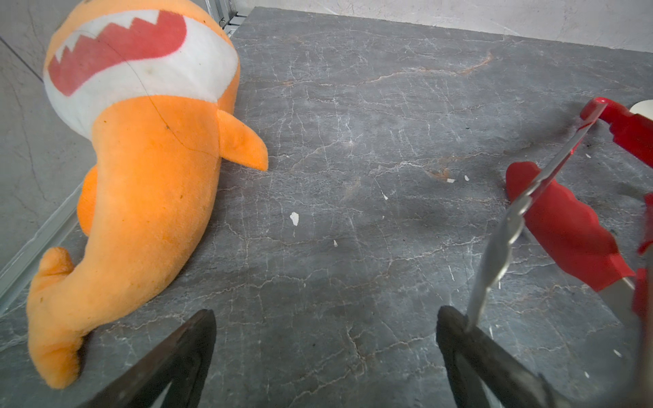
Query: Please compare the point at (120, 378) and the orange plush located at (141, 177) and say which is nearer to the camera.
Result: The point at (120, 378), it seems.
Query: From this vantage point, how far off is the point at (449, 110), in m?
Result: About 0.234 m.
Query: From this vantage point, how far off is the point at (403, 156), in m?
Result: Approximately 0.199 m.
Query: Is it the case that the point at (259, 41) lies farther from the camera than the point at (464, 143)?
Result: yes
